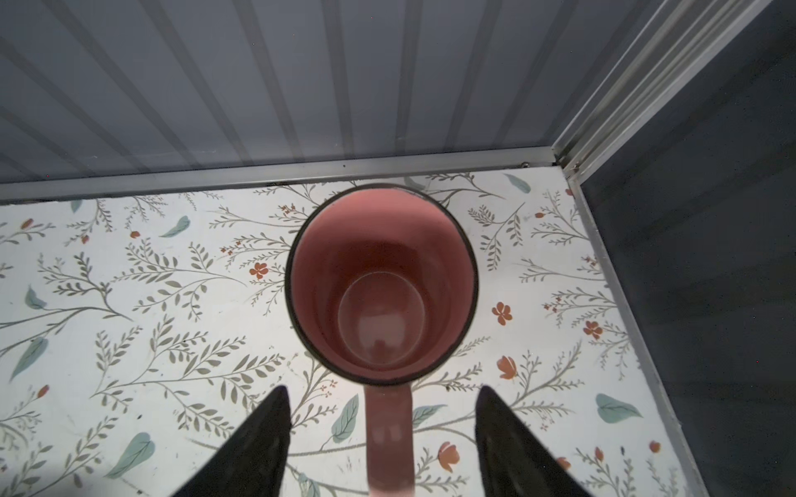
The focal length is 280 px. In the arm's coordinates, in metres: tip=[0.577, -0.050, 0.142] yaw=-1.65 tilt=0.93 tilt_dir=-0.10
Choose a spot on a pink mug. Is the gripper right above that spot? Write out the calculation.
Pink mug: at (366, 225)
Where the gripper would land: (386, 401)
Error right in the image ≈ -0.012 m
Error up in the image ≈ 0.083 m
Image right, in the arm's axes = (cos(yaw), sin(yaw)) = (cos(-1.65), sin(-1.65)) = (-0.079, -0.997)
Image up, in the arm's axes = (-sin(yaw), cos(yaw)) = (0.997, -0.079)
Move = error right × image right + error up × image up = -0.012 × (-0.079, -0.997) + 0.083 × (0.997, -0.079) = (0.084, 0.005) m
Goal = tip + move = (0.577, -0.050) + (0.084, 0.005) = (0.661, -0.045) m
Distance to move = √(0.084² + 0.005²) = 0.084 m
Lined up (within 0.02 m)? 0.084 ≥ 0.02, so no
